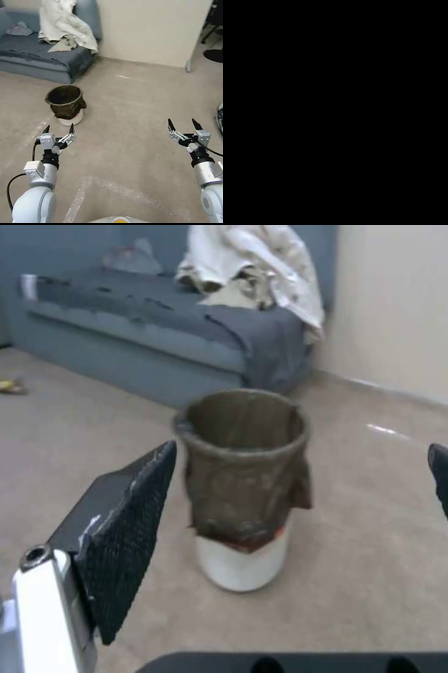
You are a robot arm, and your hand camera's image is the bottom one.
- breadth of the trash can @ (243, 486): 0.222 metres
